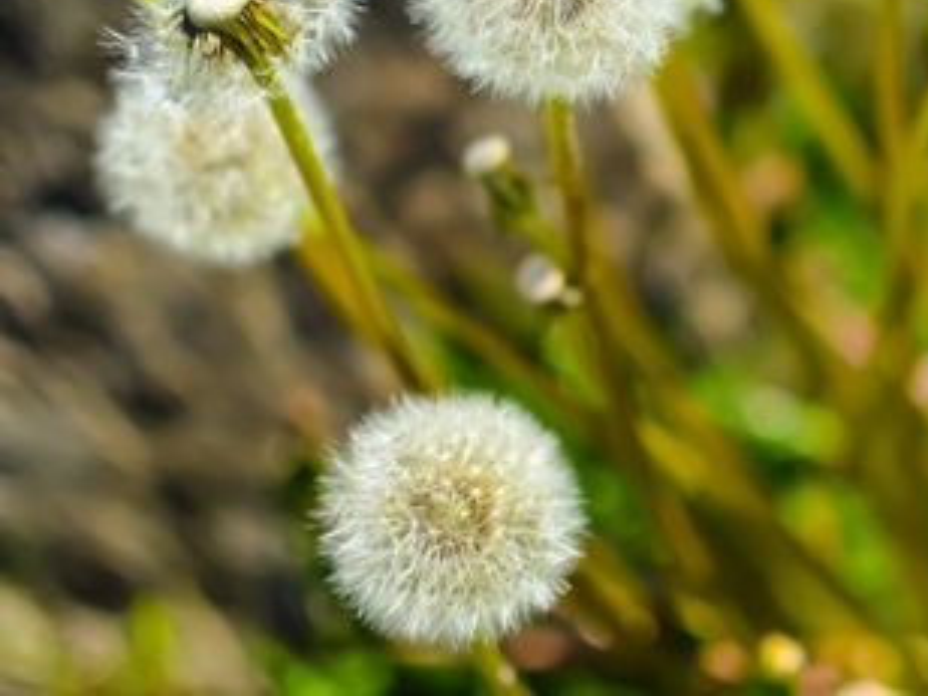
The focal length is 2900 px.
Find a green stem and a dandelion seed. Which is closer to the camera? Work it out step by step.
Green stem: at (610, 354), depth: about 49.8 cm
Dandelion seed: at (450, 519), depth: about 43.4 cm
Comparison: 43.4 < 49.8
Closer: dandelion seed
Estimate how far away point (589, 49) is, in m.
0.44
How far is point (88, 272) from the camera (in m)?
0.59
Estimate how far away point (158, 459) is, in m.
0.60
